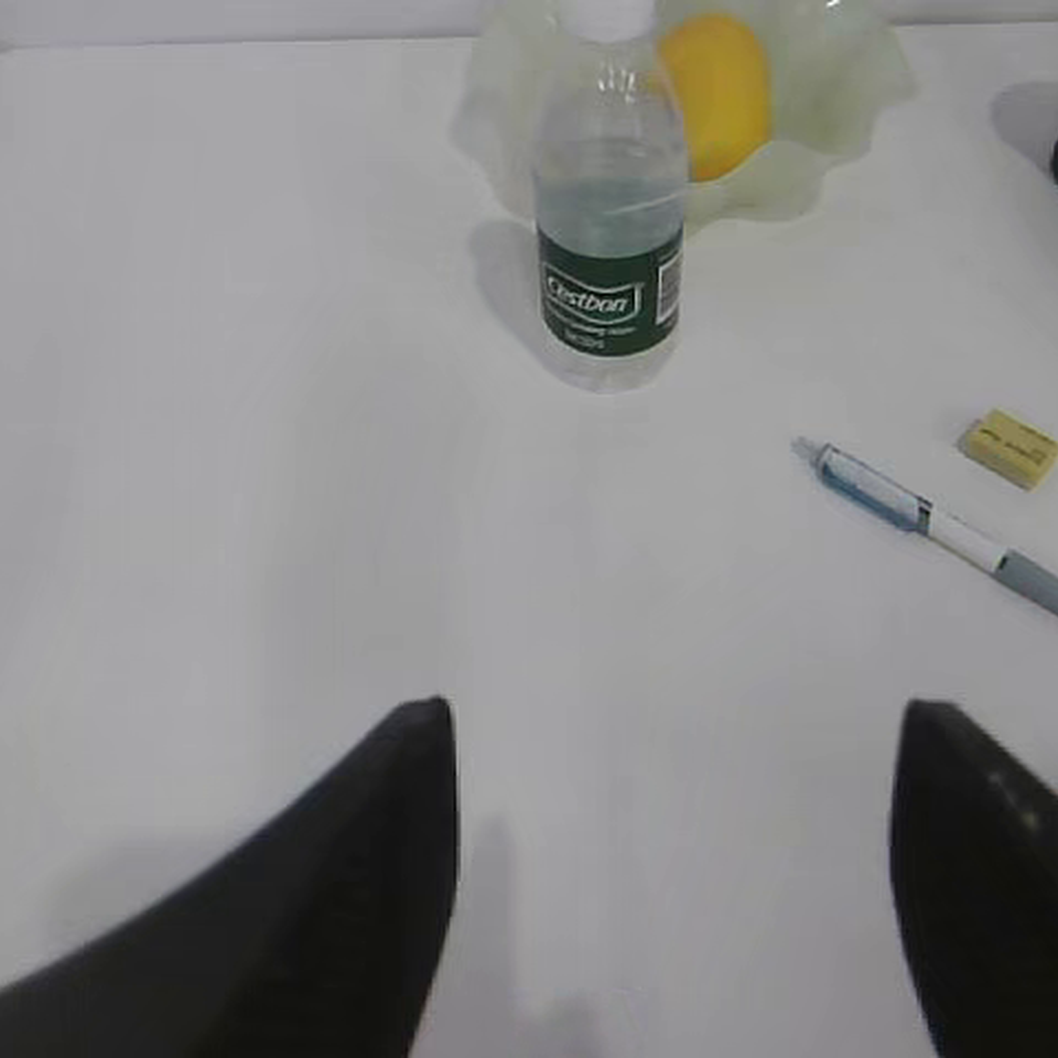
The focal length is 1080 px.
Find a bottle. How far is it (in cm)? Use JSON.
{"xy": [611, 148], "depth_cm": 38.5}
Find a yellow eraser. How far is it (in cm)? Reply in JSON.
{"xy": [1008, 446], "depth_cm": 44.6}
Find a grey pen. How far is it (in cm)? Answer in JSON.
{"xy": [840, 472], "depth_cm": 44.2}
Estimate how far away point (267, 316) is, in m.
0.496
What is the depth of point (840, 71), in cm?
57.0
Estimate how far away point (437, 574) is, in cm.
41.3
